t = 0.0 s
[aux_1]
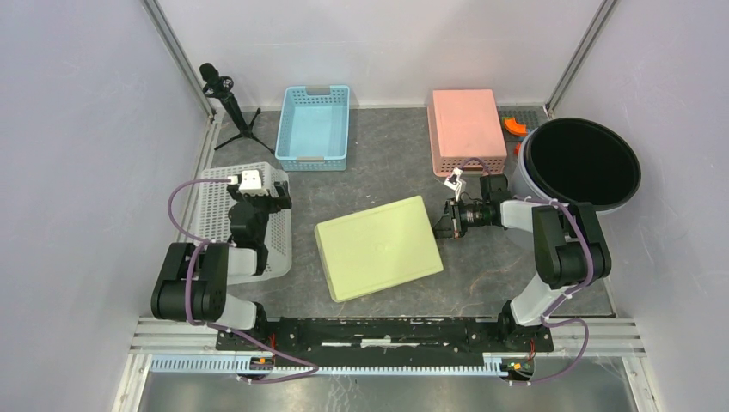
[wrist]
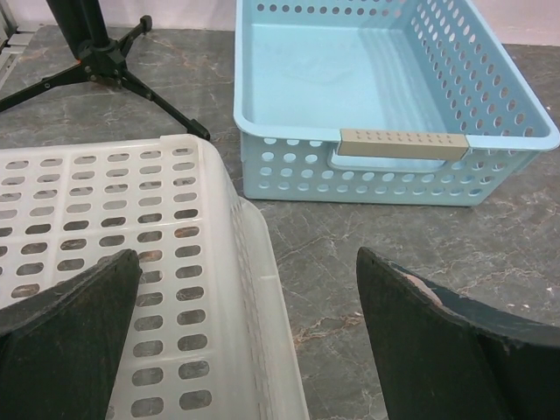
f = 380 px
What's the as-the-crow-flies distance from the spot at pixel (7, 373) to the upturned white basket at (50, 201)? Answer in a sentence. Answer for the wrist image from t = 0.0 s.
In the real scene, the spot at pixel (7, 373) and the upturned white basket at (50, 201) are separated by 11.2 centimeters, point to point.

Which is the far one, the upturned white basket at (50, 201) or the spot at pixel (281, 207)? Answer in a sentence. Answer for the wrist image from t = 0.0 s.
Of the upturned white basket at (50, 201) and the spot at pixel (281, 207), the camera is farther from the spot at pixel (281, 207).

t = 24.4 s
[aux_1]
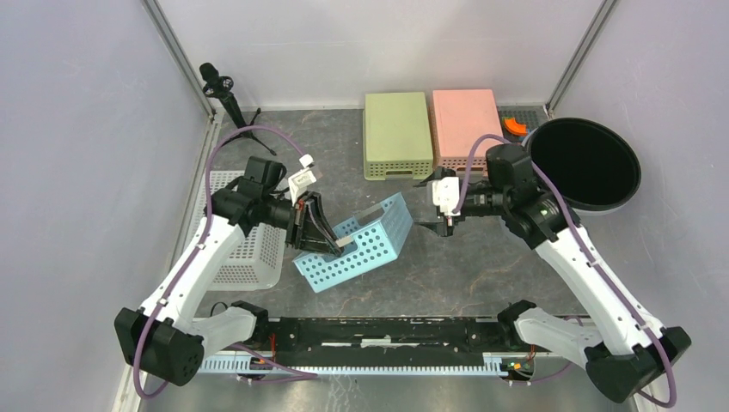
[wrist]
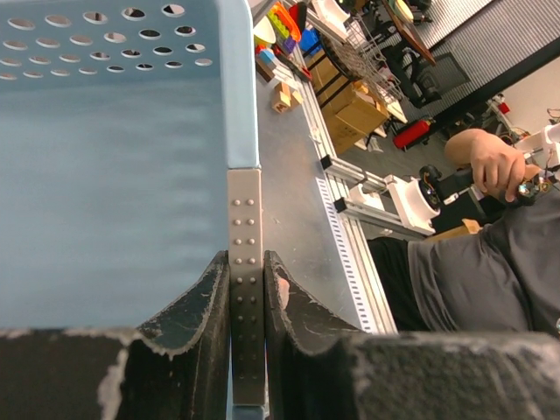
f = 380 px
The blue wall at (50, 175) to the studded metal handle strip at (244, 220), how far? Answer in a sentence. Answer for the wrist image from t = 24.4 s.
The real-world distance between the blue wall at (50, 175) and the studded metal handle strip at (244, 220) is approximately 18.3 centimeters.

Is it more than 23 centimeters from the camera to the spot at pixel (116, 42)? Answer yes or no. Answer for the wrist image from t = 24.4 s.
No.

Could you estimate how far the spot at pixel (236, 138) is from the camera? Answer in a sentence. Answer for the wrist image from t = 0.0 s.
Measured from the camera, the spot at pixel (236, 138) is 33.8 centimeters away.

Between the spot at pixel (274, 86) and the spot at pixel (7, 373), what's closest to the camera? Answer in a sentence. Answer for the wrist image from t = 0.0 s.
Between the spot at pixel (274, 86) and the spot at pixel (7, 373), the one closer to the camera is the spot at pixel (7, 373).

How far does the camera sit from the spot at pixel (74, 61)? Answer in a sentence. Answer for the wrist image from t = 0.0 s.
Relative to the camera, the spot at pixel (74, 61) sits at a depth of 38.1 centimeters.

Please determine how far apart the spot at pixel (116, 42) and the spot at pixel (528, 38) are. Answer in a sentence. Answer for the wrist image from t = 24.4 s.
The spot at pixel (116, 42) and the spot at pixel (528, 38) are 432.5 centimeters apart.

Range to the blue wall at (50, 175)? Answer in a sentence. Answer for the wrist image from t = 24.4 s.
In camera coordinates, the blue wall at (50, 175) has a depth of 23.8 centimeters.

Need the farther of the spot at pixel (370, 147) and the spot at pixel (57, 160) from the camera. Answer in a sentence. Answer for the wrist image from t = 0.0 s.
Seen from the camera, of the spot at pixel (370, 147) and the spot at pixel (57, 160) the further one is the spot at pixel (370, 147).

